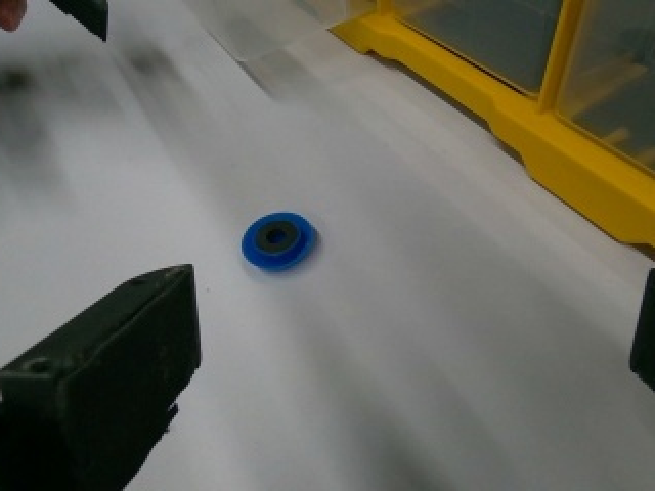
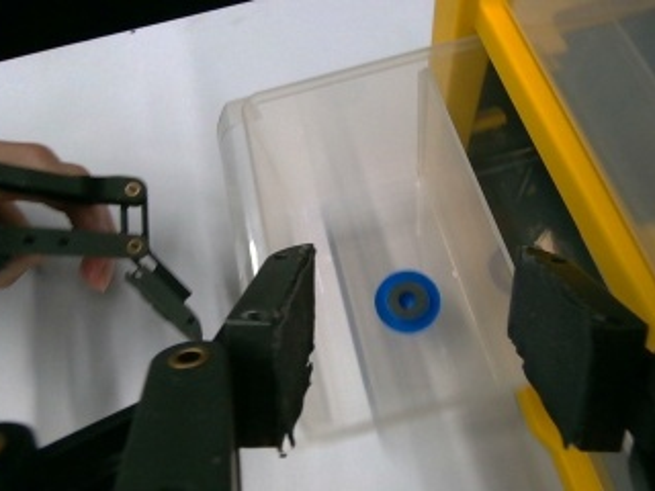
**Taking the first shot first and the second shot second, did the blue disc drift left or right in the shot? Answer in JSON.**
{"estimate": "right"}

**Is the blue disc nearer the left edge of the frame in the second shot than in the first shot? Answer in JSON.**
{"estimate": "no"}

